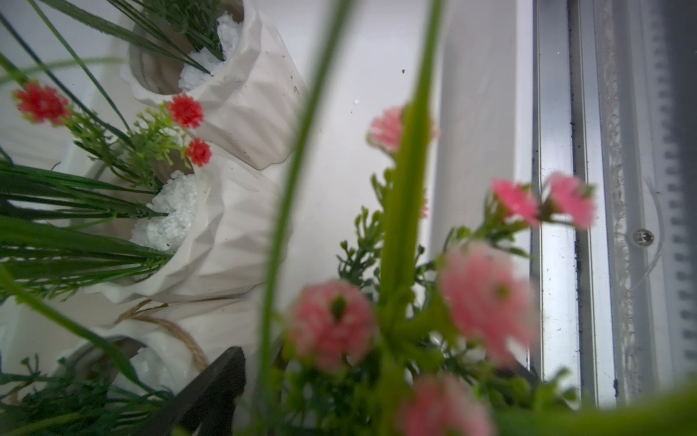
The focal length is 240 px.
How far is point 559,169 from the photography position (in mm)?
175

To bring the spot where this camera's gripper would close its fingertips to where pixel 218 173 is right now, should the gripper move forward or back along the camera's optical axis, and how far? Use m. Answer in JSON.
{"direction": "forward", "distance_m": 0.021}

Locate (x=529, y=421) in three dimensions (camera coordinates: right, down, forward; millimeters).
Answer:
(42, 48, 61)

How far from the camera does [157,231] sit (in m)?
0.13

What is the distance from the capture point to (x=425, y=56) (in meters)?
0.20

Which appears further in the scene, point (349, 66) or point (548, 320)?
point (349, 66)

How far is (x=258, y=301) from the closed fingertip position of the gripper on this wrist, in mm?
106

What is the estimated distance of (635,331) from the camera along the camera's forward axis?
0.492 ft

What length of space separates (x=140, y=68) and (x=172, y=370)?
0.493 ft

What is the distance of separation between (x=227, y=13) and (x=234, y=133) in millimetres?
67

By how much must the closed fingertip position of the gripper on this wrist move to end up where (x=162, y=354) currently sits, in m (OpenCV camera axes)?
(-0.081, 0.001, 0.004)

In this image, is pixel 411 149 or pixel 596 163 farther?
pixel 596 163

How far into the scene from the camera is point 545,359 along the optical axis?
156mm

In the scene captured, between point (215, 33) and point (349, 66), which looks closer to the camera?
point (215, 33)

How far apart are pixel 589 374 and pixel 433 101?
0.651ft

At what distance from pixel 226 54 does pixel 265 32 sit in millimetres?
31

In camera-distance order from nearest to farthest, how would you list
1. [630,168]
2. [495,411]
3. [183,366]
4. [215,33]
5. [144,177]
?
[495,411], [183,366], [144,177], [215,33], [630,168]

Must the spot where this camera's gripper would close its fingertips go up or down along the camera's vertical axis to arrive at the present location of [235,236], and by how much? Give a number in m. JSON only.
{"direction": "up", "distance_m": 0.042}

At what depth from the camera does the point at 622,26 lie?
0.614 ft

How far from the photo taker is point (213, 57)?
0.490ft

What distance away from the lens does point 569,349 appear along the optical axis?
0.507 feet

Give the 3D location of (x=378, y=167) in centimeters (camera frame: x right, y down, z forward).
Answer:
(1.4, -3.7, 18.7)

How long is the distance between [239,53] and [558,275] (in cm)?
22.6

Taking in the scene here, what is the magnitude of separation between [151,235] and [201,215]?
0.05m

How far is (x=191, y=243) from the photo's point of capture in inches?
4.13

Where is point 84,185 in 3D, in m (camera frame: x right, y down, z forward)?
(-0.123, -0.014, 0.109)

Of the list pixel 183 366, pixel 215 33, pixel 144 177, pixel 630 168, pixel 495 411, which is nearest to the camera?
pixel 495 411
